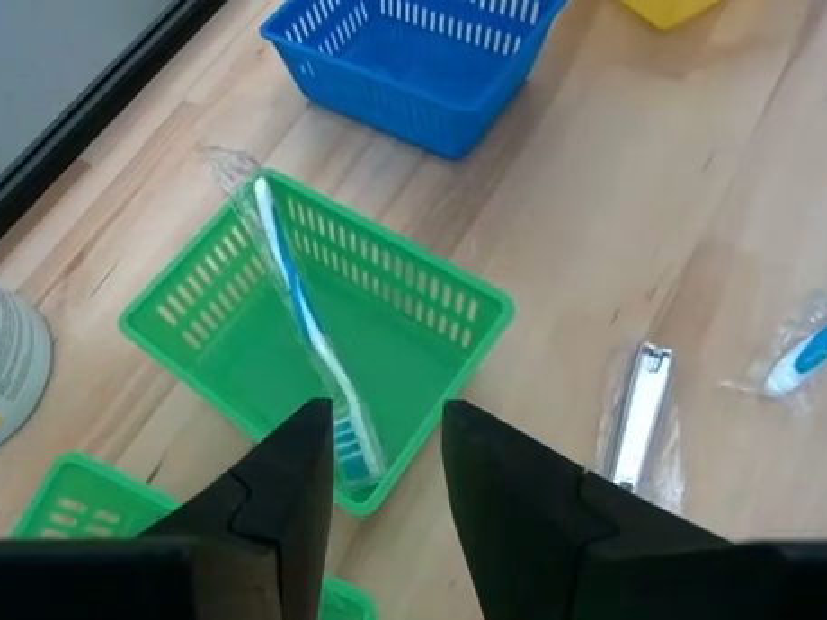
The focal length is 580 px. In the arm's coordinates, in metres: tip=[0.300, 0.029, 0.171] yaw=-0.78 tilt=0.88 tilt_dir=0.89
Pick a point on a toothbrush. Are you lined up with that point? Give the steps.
Toothbrush: pixel (355, 442)
Spot straight below the gripper: (410, 568)
Gap right in the image ≈ -0.022 m
Gap up in the image ≈ 0.052 m
Image right, in the arm's axes = (cos(yaw), sin(yaw)) = (cos(-0.78), sin(-0.78)) = (0.711, -0.703)
Image up, in the arm's axes = (-sin(yaw), cos(yaw)) = (0.703, 0.711)
Move = gap right × image right + gap up × image up = -0.022 × (0.711, -0.703) + 0.052 × (0.703, 0.711) = (0.021, 0.052) m
New position = tip + move = (0.300, 0.029) + (0.021, 0.052) = (0.321, 0.081) m
Length of the move = √(0.021² + 0.052²) = 0.056 m
Lined up (within 0.02 m)? 0.056 ≥ 0.02, so no
